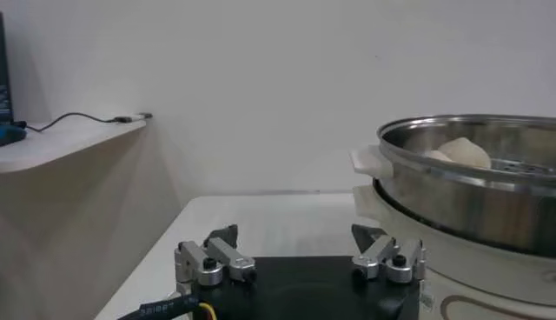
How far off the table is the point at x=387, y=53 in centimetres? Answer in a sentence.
The point at x=387, y=53 is 31.9 centimetres above the table.
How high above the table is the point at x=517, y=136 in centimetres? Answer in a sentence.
Measured up from the table, the point at x=517, y=136 is at 19.3 centimetres.
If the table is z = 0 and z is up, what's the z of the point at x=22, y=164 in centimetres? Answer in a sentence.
Relative to the table, the height of the point at x=22, y=164 is 20.3 centimetres.
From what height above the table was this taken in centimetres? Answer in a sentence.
The lens's height over the table is 32.2 centimetres.
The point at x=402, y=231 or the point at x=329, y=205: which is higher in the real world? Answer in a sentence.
Of the point at x=402, y=231 and the point at x=329, y=205, the point at x=402, y=231 is higher.
